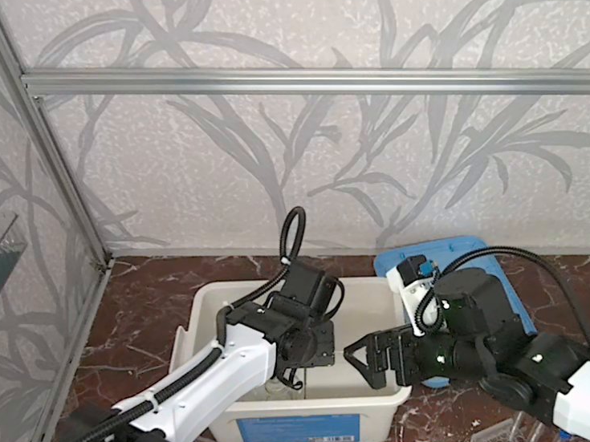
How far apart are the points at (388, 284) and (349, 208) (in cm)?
51.3
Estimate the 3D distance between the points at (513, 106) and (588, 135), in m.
0.161
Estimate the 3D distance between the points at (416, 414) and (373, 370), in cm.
34.3
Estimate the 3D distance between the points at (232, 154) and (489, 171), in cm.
48.8
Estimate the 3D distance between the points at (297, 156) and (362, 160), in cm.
12.3
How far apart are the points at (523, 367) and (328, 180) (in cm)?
69.6
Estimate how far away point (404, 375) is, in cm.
68.0
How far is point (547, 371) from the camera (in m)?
0.555
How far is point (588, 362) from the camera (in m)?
0.557
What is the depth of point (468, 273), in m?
0.617
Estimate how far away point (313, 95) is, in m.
1.013
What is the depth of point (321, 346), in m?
0.833
